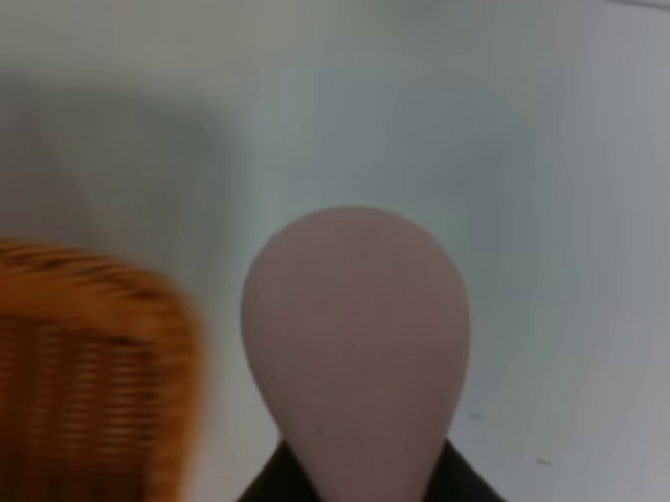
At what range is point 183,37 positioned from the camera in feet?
1.148

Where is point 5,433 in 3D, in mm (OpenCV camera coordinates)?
(-178, 98, 347)

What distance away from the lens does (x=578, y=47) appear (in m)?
0.351

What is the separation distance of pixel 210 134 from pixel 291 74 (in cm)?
5.5

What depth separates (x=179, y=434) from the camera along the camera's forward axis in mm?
285

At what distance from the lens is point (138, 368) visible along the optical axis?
0.346m

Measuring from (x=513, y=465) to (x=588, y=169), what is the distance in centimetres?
16.5

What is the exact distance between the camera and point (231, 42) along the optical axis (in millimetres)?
350

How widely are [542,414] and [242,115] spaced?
230mm

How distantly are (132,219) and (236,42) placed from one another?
0.112 meters

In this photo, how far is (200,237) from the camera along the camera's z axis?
1.146 feet

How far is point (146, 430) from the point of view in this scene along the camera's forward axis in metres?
0.345

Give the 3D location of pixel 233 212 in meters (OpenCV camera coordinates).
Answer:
(-0.057, -0.021, 0.349)

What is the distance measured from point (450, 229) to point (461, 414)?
0.330 ft

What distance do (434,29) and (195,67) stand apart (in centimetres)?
13.2

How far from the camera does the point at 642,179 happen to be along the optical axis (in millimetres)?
349

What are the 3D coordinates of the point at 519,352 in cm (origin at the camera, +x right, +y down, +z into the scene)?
(9.9, 5.5, 34.7)

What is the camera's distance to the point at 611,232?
0.348 m
